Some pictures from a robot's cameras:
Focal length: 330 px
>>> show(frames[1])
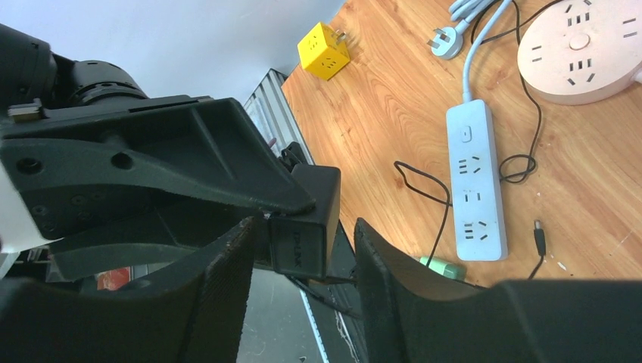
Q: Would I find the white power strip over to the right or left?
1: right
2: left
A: 1
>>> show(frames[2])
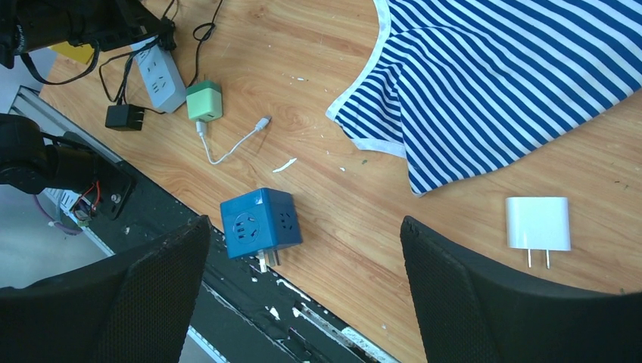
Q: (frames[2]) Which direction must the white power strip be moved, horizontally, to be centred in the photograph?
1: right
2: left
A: 1
